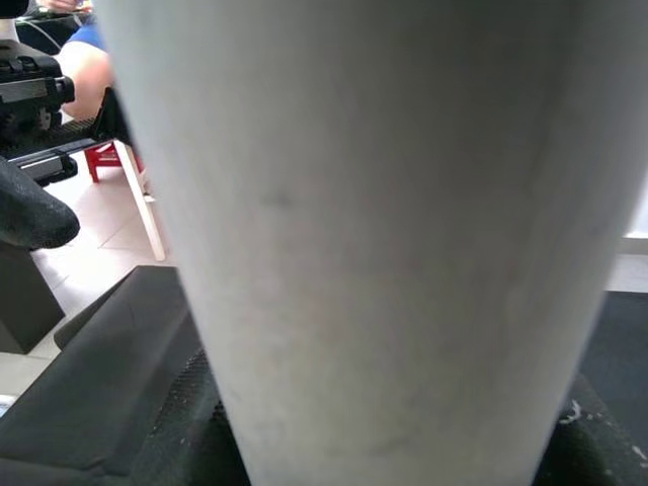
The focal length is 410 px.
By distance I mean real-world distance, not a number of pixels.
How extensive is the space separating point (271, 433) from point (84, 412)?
0.243 metres

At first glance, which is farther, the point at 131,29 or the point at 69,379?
the point at 69,379

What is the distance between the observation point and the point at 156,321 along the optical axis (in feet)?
1.033

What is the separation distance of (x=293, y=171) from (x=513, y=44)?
2.4cm

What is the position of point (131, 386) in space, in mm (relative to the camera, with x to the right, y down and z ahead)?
(-128, 93, 263)

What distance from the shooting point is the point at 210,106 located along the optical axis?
0.135ft

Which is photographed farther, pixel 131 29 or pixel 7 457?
pixel 7 457

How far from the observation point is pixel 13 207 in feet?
0.442

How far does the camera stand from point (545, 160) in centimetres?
4.0

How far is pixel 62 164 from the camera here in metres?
0.195

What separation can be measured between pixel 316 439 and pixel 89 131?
0.200 meters

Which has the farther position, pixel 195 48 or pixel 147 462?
pixel 147 462

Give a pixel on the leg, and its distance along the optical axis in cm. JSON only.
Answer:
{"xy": [355, 233], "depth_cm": 4.5}

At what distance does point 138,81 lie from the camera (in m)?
0.043

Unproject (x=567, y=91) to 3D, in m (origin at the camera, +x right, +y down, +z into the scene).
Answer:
(0.022, -0.014, 0.038)

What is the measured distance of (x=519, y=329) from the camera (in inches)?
1.93

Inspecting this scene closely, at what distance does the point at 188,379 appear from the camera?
70 mm

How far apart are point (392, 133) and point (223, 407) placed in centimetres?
5.1
